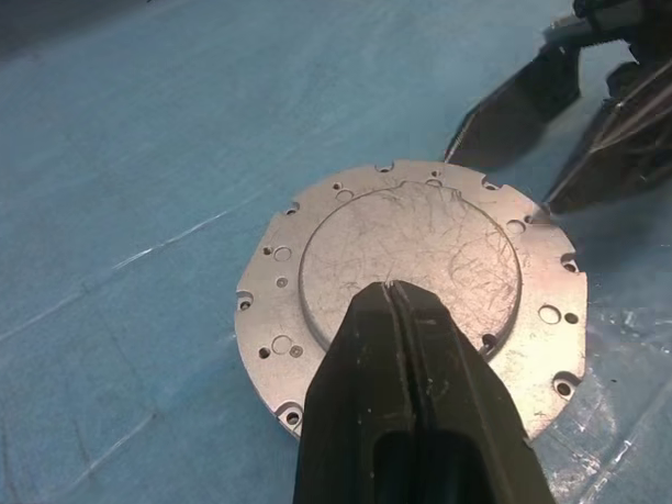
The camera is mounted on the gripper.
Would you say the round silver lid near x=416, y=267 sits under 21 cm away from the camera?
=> yep
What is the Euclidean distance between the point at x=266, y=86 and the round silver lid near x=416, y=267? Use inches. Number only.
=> 7.0
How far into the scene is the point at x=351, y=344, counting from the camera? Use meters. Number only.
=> 0.071
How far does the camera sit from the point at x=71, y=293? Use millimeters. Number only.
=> 174
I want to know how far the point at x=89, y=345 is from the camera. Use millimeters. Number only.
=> 158
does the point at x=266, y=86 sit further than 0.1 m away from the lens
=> yep
